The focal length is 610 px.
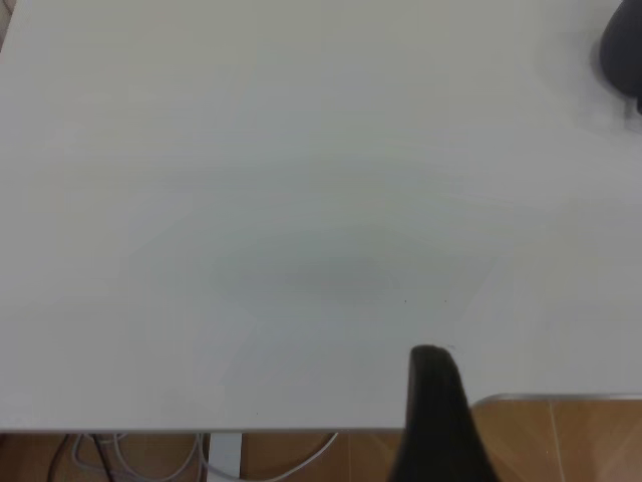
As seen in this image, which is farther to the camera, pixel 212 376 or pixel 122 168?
pixel 122 168

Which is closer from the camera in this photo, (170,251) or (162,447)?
(170,251)

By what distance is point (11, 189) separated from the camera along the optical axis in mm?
537

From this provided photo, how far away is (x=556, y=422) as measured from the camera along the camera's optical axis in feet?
4.108

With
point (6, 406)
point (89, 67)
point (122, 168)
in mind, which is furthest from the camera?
point (89, 67)

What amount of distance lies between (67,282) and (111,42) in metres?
0.252

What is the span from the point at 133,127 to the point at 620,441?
113.1 centimetres

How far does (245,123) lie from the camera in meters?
0.566

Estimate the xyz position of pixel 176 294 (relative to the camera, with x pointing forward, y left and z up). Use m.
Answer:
(0.496, 0.122, -0.037)

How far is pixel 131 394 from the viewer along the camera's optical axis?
46.4 cm

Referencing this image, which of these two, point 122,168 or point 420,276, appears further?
point 122,168

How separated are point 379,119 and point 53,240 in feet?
0.991

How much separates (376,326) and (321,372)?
5.6cm

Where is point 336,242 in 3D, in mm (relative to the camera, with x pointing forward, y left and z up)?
(515, -7, 5)

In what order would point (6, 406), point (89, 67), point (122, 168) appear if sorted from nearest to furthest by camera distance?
point (6, 406)
point (122, 168)
point (89, 67)

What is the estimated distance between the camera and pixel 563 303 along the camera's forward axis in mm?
491

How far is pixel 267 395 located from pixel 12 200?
0.280m

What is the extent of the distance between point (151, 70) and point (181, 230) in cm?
17.5

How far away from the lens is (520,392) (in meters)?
0.462

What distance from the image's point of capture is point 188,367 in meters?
0.472

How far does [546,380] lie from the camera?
46.5 centimetres

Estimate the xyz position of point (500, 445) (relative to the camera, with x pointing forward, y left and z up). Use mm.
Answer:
(1234, -343, -393)

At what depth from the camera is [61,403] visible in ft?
1.514
